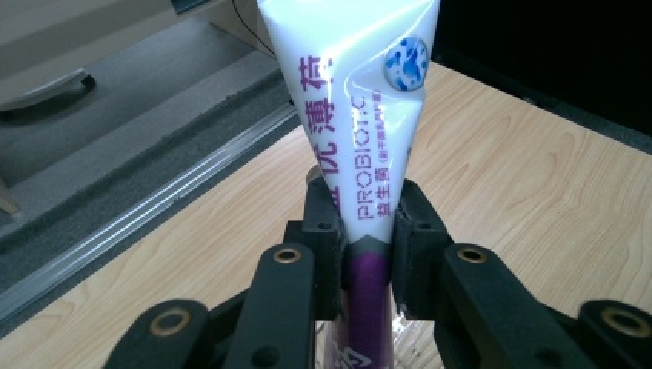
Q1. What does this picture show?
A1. A black gripper holds a white and purple tube printed with the word "PROBIOTIC" and Chinese characters above a light wood-grain surface.

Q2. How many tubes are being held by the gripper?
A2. Just one

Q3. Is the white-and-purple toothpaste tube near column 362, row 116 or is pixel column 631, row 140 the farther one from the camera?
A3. pixel column 631, row 140

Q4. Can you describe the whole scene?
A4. A black gripper with brass-coloured rings at its joints is clasping a white and purple tube with purple lettering and a round blue design. Beneath it is a light wood-grain surface with a metallic strip along its left side. Beyond that strip is a grey area, and the upper right of the view is dark.

